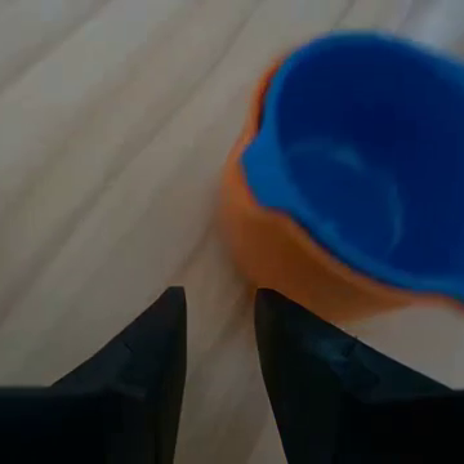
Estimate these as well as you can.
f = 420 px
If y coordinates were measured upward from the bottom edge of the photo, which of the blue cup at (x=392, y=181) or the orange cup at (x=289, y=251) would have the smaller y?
the orange cup

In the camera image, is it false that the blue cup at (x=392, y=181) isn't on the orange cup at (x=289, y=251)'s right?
yes

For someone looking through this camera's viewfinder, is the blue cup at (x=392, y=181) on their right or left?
right

